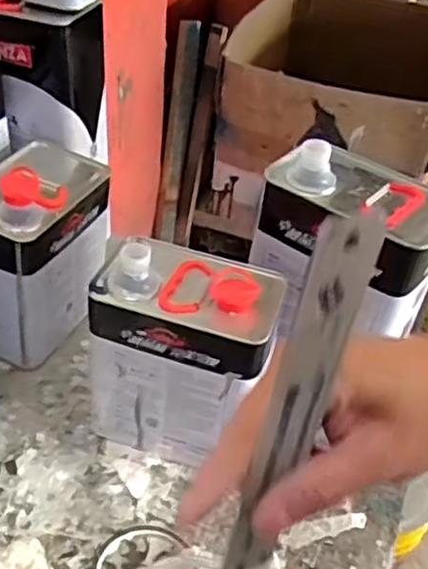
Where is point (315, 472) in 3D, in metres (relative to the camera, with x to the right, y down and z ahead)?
(0.041, 0.077, 0.282)

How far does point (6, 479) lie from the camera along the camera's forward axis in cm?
66.5

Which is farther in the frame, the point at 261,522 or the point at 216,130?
the point at 216,130

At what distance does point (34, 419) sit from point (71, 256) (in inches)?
7.03

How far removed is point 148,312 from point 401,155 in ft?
2.053

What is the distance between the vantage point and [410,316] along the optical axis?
69.0cm

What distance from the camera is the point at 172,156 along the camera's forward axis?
1214mm

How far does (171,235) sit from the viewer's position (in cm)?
126.8

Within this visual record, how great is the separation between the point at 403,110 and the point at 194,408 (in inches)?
23.69

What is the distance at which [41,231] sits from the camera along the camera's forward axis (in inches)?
26.80

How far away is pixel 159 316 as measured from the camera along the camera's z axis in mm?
594

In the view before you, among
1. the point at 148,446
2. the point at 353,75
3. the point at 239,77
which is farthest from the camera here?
the point at 353,75

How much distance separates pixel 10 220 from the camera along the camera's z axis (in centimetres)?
67.2

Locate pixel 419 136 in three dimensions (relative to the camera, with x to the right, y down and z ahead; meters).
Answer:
(0.304, -0.219, 1.043)

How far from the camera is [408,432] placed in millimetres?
290

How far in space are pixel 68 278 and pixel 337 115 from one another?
0.511 meters

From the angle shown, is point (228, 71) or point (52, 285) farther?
point (228, 71)

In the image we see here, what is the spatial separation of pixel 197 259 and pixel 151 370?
4.63 inches

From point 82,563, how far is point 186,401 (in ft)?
0.557

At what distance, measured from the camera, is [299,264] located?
672 mm

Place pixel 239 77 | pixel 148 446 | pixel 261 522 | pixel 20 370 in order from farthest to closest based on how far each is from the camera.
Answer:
pixel 239 77 > pixel 20 370 > pixel 148 446 > pixel 261 522

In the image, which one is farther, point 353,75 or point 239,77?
point 353,75

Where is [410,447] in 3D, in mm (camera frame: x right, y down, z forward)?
(82, 68, 290)
